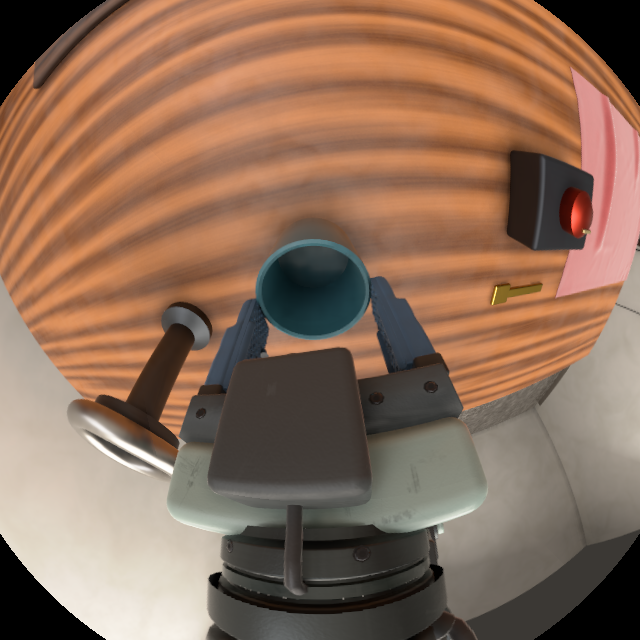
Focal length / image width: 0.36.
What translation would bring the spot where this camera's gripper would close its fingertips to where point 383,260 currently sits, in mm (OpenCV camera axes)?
(65, -48, 58)

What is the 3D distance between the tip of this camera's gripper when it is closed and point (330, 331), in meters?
0.025

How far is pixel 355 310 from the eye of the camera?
0.164 m

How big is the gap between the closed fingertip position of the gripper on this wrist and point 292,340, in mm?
125

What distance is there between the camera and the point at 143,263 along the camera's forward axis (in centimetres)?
20.2

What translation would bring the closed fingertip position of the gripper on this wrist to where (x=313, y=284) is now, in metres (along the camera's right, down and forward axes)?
(-0.004, -0.024, 0.064)

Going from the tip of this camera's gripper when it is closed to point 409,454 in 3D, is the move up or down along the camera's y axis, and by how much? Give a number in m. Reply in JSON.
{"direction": "down", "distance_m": 0.045}

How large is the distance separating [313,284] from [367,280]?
0.088m

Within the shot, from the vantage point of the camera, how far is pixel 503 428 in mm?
2359

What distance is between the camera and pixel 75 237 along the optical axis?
0.541 feet

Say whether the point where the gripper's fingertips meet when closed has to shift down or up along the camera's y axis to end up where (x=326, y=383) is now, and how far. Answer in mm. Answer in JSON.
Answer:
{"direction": "down", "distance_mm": 24}

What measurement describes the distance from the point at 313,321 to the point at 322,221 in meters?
0.080

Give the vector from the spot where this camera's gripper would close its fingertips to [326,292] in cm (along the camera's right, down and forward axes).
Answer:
(0.9, -1.5, 5.4)

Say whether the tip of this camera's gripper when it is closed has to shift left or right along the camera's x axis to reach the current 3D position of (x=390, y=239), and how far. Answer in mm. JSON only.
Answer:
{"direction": "right", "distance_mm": 69}

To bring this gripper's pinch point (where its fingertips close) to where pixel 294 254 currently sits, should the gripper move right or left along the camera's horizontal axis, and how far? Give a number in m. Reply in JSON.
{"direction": "left", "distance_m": 0.020}

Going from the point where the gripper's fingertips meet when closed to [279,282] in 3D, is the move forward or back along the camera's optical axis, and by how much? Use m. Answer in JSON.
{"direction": "forward", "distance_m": 0.037}

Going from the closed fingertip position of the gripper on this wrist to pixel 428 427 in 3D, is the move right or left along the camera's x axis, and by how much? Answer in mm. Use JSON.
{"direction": "right", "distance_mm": 33}

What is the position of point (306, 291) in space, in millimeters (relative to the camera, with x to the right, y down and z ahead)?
(-13, -27, 216)

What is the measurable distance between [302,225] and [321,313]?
0.072m

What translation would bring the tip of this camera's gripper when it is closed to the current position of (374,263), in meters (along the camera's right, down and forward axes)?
(0.056, -0.045, 0.060)
